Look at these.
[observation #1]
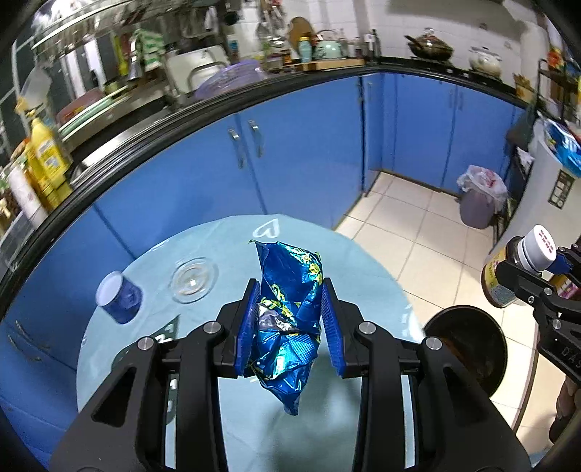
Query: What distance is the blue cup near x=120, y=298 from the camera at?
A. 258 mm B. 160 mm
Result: A.
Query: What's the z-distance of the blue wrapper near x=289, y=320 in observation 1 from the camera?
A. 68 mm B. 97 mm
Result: B.
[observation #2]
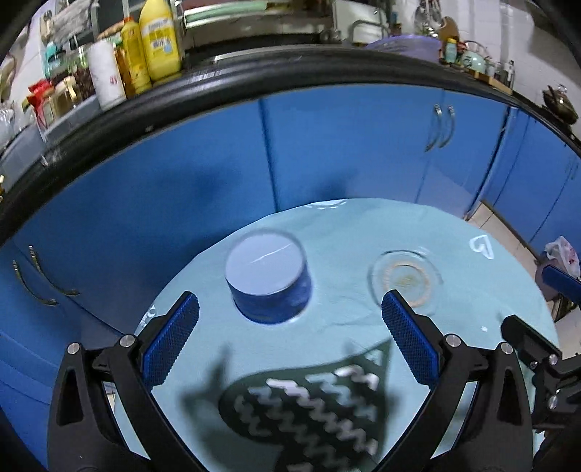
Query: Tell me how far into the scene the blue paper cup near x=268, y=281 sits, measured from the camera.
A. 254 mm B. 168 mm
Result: B.
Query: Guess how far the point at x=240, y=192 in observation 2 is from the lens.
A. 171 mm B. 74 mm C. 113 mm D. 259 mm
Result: D.
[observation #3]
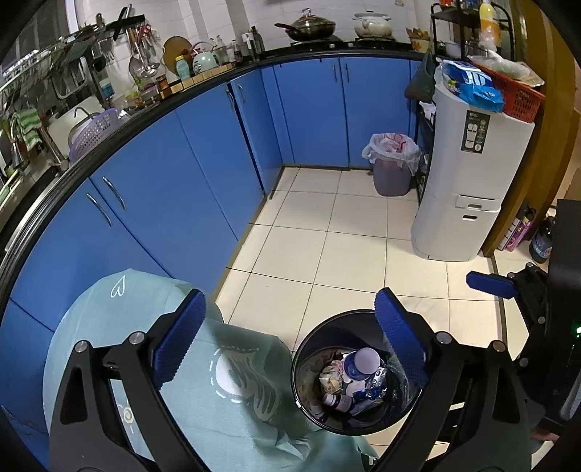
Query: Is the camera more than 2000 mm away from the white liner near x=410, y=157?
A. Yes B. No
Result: B.
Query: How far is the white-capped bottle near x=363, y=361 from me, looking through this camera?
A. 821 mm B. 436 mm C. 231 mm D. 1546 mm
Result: B.
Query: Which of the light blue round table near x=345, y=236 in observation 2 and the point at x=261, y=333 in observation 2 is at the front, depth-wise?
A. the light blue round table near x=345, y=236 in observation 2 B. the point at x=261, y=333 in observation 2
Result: B.
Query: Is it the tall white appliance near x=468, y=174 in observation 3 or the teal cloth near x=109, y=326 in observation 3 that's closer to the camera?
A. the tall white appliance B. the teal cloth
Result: B.
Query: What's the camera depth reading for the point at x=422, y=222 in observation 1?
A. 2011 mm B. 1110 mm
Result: B.
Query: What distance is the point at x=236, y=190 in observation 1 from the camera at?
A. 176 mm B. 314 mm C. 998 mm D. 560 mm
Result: D.
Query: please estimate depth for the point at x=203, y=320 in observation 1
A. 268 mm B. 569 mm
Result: A.
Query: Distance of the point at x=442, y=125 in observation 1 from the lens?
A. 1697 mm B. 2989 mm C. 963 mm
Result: C.
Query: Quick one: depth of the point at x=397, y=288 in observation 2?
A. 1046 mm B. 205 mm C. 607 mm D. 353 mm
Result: B.
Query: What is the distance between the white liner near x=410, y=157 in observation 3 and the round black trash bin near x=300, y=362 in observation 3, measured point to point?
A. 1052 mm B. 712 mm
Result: A.
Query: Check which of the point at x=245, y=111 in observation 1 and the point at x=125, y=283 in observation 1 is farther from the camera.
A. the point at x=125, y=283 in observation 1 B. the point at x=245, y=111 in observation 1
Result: B.
